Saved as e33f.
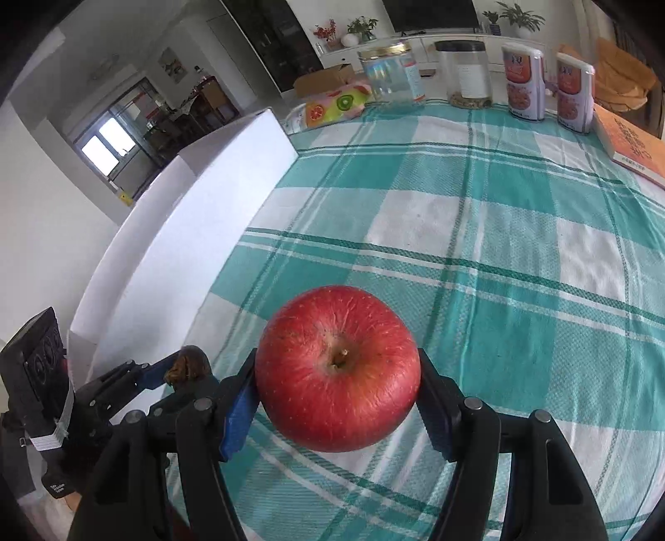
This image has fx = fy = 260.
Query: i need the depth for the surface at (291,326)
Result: 8.5 cm
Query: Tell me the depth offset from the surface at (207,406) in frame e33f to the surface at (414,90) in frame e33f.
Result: 23.9 cm
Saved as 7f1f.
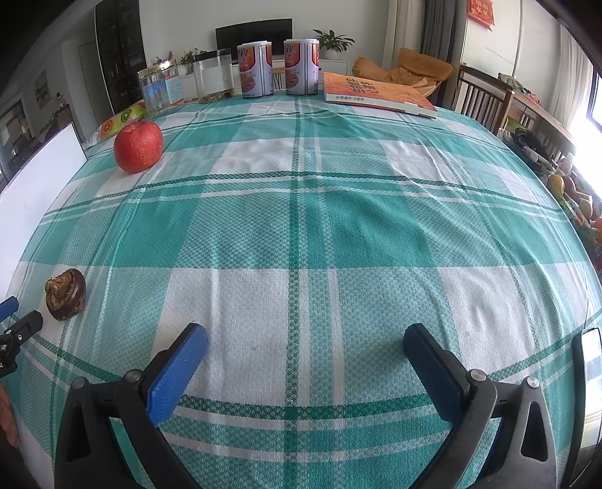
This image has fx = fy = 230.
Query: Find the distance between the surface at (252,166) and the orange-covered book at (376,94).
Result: 28.6 cm
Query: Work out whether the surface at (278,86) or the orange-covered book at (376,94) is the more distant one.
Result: the surface at (278,86)
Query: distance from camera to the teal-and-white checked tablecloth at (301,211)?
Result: 16.2 cm
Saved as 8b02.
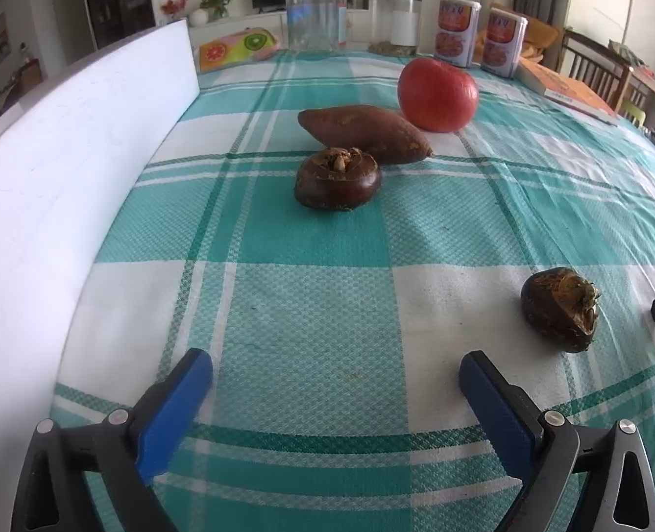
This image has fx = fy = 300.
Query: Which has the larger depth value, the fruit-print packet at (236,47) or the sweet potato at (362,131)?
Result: the fruit-print packet
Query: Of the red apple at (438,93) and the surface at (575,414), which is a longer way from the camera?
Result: the red apple at (438,93)
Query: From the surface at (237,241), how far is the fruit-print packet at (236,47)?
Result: 36.6 cm
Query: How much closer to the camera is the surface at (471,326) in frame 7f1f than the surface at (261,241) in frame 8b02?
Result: 4.1 cm
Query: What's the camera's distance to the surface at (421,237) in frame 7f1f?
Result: 14.8 cm
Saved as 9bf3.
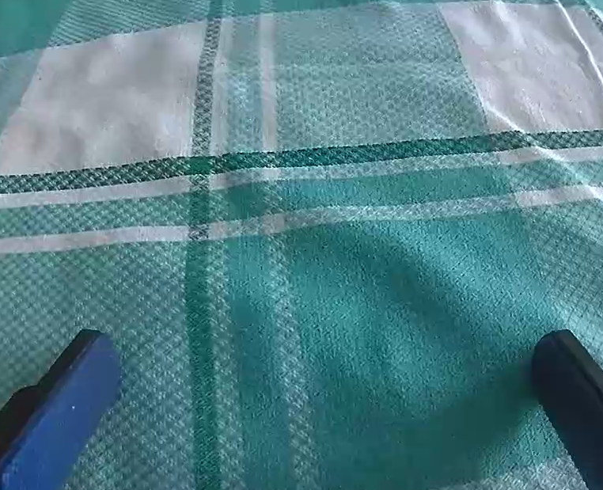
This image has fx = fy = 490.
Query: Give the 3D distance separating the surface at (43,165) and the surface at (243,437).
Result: 10.8 cm
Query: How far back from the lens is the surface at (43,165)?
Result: 14.5 cm
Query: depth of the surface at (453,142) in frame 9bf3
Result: 14.3 cm
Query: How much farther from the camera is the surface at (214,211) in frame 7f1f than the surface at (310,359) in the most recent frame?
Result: 5.1 cm
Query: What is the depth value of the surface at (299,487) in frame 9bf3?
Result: 9.8 cm
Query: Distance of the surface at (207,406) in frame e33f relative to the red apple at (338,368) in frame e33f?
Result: 4.6 cm
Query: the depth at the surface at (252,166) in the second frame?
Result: 19.8 cm
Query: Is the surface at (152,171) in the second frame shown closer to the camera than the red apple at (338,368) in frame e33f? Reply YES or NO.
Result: NO
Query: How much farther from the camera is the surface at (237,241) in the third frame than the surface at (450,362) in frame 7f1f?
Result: 8.2 cm
